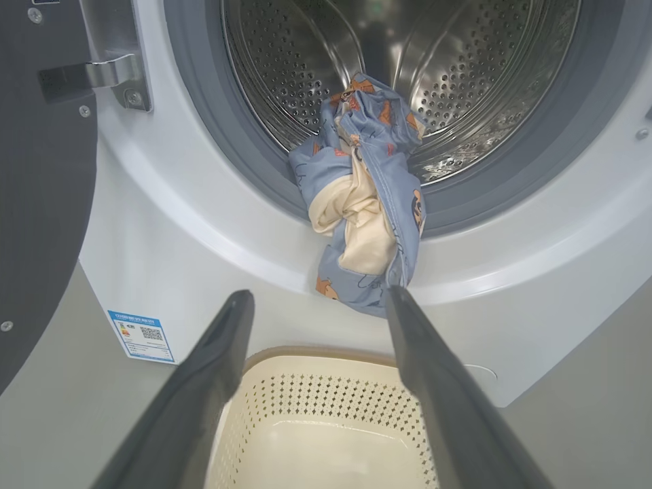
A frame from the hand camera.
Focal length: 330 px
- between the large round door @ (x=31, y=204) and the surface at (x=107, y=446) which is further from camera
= surface at (x=107, y=446)
